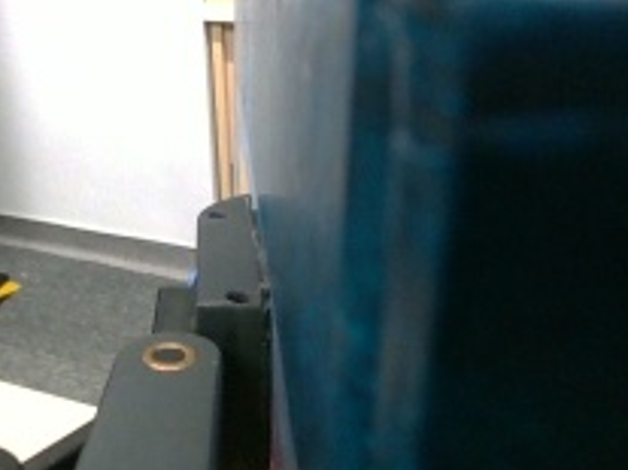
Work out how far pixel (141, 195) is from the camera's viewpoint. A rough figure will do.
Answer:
around 169 cm
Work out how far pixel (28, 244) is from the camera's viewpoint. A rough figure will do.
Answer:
around 185 cm
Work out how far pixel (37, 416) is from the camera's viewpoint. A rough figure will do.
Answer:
around 53 cm
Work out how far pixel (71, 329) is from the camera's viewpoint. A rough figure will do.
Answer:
around 153 cm
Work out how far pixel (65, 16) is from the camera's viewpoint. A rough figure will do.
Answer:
around 147 cm
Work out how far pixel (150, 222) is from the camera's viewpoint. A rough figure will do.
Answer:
around 172 cm
